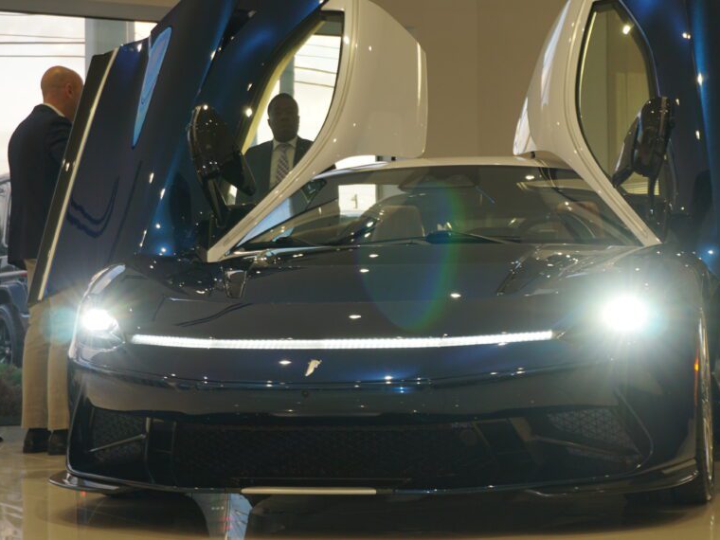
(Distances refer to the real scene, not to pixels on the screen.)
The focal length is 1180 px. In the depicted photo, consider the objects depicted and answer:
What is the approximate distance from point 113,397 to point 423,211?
1378 mm

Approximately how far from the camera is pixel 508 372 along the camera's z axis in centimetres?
272

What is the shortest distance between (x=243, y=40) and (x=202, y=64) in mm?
215

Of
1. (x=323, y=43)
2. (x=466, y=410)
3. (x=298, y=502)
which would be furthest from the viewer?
(x=323, y=43)

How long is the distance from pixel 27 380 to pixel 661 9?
11.3 feet

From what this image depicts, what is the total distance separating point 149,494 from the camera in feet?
12.0

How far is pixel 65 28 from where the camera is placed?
27.5 ft

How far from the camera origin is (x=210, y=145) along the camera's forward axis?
12.7 feet

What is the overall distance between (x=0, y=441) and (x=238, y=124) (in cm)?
299

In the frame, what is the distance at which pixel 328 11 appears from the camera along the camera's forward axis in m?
4.49

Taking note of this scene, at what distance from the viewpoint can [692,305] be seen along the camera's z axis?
305cm

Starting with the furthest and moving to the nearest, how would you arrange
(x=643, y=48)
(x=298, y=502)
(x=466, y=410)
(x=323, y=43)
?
1. (x=323, y=43)
2. (x=643, y=48)
3. (x=298, y=502)
4. (x=466, y=410)

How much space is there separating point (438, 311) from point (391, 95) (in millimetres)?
1830

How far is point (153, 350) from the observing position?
297 cm

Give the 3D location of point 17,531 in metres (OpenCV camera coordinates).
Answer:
(-0.93, 0.72, 3.29)

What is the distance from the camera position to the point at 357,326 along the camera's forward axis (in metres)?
2.86

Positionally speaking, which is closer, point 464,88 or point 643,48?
point 643,48

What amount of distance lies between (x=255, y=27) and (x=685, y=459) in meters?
2.29

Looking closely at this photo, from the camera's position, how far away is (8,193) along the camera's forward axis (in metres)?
8.21

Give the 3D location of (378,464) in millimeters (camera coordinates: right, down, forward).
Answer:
(44, 462, 2809)

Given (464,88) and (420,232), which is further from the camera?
(464,88)

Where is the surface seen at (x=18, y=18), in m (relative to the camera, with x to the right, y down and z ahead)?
(-2.32, -1.71, 8.20)
